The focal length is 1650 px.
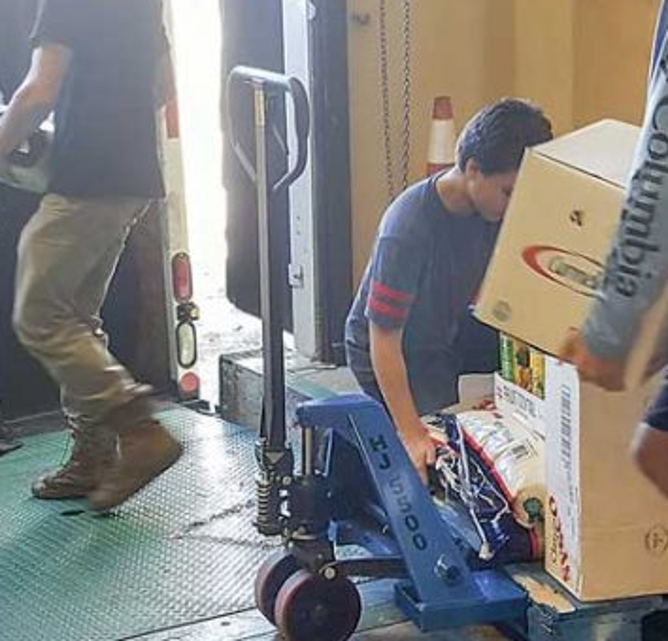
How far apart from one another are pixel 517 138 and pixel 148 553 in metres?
1.58

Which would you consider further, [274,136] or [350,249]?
[350,249]

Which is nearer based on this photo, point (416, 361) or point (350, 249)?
point (416, 361)

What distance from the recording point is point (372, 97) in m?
5.29

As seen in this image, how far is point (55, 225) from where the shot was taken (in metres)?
4.40

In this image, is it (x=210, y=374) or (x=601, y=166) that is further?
(x=210, y=374)

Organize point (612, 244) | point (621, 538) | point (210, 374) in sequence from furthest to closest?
1. point (210, 374)
2. point (621, 538)
3. point (612, 244)

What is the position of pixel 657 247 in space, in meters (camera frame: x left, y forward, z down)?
(-0.50, 2.55, -0.11)

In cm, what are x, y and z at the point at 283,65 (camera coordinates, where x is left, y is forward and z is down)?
(17, 547, -85)

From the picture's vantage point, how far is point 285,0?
5.30 m

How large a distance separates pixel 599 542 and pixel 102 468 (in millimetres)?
1946

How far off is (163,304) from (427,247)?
236cm

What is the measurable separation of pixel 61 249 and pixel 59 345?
0.84ft

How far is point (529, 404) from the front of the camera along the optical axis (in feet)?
11.6

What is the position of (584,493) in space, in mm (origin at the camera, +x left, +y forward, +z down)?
(-481, 3177, 332)

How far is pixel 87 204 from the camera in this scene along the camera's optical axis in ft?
14.4

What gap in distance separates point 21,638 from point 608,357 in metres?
1.76

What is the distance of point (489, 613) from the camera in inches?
130

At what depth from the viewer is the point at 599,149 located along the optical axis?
3017 millimetres

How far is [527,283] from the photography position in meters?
2.97

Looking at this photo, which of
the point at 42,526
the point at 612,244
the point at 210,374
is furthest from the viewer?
the point at 210,374

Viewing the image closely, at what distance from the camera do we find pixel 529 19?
5.29 m

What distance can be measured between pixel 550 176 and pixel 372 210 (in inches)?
96.3
